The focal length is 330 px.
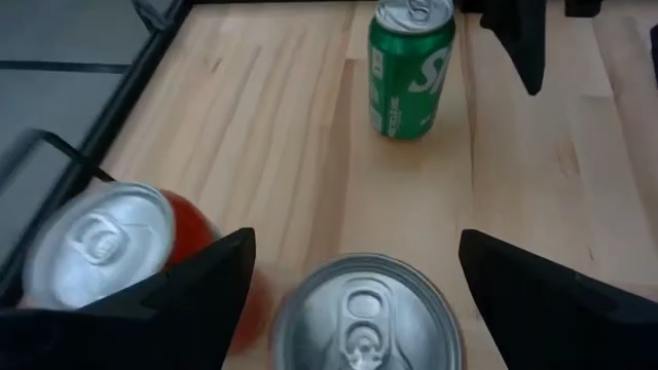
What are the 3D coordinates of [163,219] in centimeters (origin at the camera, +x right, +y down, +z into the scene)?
(-6.4, 1.2, 12.7)

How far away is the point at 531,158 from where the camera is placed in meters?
0.306

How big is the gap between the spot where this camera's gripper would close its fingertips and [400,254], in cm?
17.8

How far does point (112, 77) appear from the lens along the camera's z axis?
1.723 meters

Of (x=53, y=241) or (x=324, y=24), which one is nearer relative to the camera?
(x=53, y=241)

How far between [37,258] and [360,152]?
0.846 feet

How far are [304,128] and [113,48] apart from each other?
2.046 meters

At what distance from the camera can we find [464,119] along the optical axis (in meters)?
0.337

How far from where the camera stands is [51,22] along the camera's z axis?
2.048 metres

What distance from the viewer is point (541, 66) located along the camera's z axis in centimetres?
21.6

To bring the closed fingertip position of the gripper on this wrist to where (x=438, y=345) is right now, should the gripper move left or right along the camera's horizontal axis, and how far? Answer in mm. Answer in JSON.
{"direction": "right", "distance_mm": 20}

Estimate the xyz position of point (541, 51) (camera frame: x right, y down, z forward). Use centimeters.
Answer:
(13.7, -8.9, 21.5)

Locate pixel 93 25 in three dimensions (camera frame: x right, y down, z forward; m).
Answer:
(-1.441, -0.986, 1.989)

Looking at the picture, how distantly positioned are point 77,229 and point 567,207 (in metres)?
0.335

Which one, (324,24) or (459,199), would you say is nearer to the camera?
(459,199)

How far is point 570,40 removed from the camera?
37.4 centimetres

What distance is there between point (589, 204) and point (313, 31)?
0.363 metres

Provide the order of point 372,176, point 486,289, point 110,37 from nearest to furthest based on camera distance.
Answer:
point 486,289
point 372,176
point 110,37

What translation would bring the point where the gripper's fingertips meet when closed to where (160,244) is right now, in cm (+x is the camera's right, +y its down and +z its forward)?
(-7.3, 0.1, 1.2)

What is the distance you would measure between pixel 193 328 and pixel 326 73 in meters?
0.366

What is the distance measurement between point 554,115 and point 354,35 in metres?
0.247

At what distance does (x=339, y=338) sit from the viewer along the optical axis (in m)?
0.098

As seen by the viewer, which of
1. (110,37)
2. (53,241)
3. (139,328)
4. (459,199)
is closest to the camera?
(139,328)

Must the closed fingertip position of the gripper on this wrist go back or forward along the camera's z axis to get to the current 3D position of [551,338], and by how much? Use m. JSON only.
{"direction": "back", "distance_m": 0.040}

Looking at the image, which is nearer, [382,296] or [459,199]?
[382,296]

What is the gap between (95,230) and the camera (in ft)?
0.415

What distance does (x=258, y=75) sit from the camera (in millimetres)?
406
